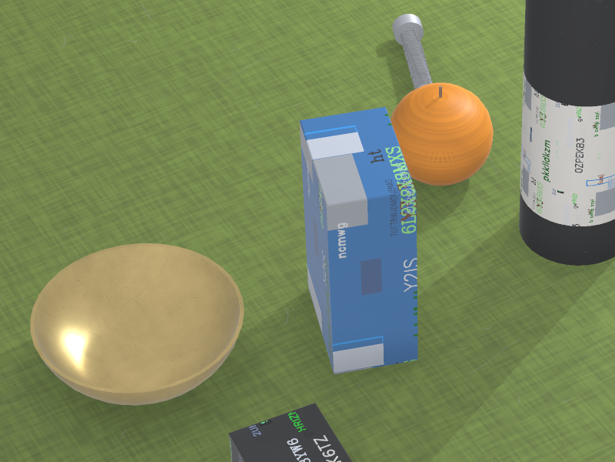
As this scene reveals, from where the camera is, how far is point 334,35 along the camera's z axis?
2.009 meters

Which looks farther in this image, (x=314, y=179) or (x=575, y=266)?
(x=575, y=266)

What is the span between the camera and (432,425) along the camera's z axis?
166.9cm

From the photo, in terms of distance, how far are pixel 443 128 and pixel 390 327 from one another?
195 millimetres

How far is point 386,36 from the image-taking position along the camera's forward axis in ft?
6.578

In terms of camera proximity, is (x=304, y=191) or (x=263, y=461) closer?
(x=263, y=461)

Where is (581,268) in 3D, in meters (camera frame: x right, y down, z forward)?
(0.208, 0.028, 1.783)

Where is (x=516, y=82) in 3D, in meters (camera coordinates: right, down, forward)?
(0.174, -0.123, 1.952)

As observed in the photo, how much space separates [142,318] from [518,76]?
1.345 ft

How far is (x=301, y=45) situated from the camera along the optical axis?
2.000 metres

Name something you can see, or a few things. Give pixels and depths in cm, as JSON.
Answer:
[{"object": "bolt", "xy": [413, 48], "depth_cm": 196.0}, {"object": "box", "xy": [360, 239], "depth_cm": 162.6}]

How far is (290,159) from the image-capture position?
189.0 centimetres

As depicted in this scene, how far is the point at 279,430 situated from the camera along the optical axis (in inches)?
63.73

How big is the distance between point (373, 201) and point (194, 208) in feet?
0.918

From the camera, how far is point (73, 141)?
6.292 feet

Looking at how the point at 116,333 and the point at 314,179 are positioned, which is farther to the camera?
the point at 116,333

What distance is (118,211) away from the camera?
1.852 m

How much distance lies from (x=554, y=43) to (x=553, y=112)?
2.41 inches
